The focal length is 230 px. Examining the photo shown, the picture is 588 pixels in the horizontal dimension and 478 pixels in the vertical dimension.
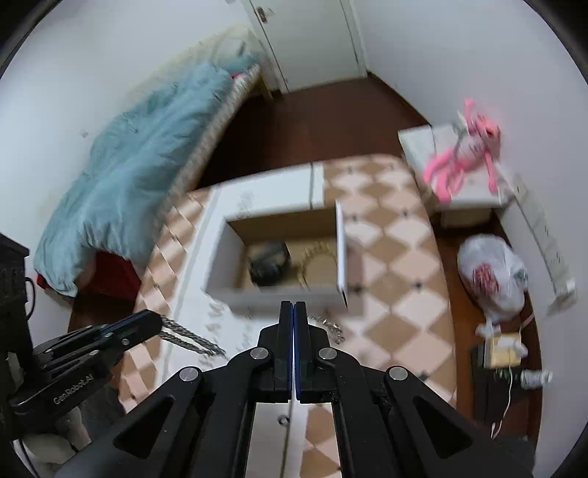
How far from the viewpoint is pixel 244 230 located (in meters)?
0.360

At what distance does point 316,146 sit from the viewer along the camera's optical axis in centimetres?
126.3

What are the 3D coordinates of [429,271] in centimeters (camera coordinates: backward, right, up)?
(-27.0, 18.7, -2.9)

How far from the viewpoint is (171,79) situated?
5.208ft

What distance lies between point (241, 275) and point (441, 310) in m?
0.300

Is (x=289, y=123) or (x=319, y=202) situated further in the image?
(x=289, y=123)

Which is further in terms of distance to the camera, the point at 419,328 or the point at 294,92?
the point at 294,92

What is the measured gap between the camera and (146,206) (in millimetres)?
495

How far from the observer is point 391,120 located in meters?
1.231

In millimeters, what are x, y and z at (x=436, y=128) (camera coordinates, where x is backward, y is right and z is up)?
(-717, 611, 517)

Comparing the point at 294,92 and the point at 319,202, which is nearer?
the point at 319,202

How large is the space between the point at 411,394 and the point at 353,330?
22.2cm

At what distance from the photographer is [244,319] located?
31.8 centimetres

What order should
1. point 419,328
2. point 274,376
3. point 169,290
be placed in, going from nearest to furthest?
point 274,376, point 419,328, point 169,290

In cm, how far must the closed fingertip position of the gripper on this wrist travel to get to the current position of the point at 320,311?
17.2

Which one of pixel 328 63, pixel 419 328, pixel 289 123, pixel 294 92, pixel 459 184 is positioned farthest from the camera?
pixel 294 92

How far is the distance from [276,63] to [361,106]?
105.8 centimetres

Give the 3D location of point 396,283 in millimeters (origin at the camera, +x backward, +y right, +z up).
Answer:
(-278, 139, -44)

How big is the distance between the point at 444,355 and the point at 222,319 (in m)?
0.318

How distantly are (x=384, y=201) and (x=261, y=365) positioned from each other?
13.71 inches

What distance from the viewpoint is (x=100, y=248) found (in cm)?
44.4

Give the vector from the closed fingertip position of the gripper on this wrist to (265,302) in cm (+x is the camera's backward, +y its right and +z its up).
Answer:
(-16.2, -3.7, -3.3)

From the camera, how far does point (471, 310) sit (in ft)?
1.829

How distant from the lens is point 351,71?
5.679 feet

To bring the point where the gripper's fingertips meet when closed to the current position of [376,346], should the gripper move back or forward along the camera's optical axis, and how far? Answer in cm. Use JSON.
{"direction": "forward", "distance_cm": 11.6}

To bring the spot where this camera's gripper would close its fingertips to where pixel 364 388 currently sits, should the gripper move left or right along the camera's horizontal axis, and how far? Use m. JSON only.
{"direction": "right", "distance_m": 0.022}

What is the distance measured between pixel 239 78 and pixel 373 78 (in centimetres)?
132.9
